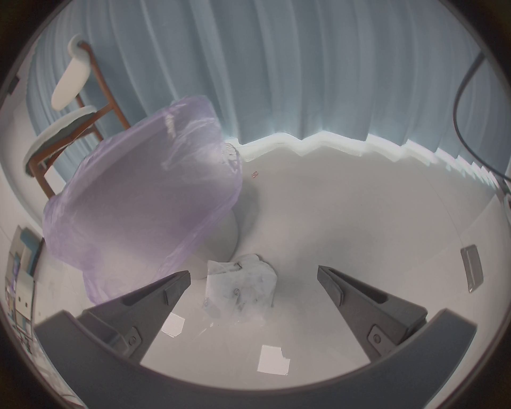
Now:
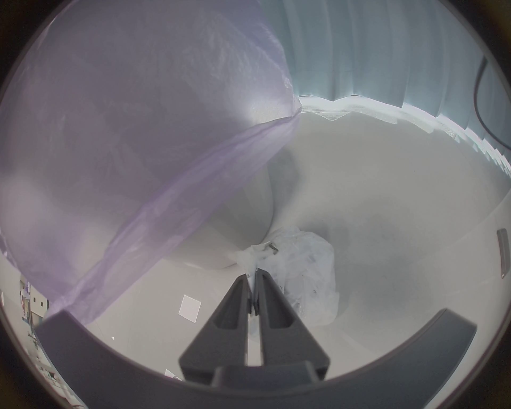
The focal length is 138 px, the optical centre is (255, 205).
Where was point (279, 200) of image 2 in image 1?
[244, 231]
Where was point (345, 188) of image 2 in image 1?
[295, 222]
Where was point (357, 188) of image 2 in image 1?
[305, 222]
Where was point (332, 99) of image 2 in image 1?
[301, 138]
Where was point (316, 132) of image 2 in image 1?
[283, 170]
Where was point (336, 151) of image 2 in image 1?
[295, 188]
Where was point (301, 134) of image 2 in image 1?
[270, 172]
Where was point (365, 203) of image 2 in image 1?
[309, 234]
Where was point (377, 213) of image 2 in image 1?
[318, 242]
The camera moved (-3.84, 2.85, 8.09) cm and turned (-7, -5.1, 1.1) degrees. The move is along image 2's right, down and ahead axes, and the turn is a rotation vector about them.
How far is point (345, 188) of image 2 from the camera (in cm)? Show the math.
Match in image 1: (295, 222)
Lens distortion: too large to triangulate
Depth by eye ≈ 20.9 cm
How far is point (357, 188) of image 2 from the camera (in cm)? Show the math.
Match in image 1: (305, 222)
Lens distortion: too large to triangulate
Depth by eye ≈ 20.2 cm
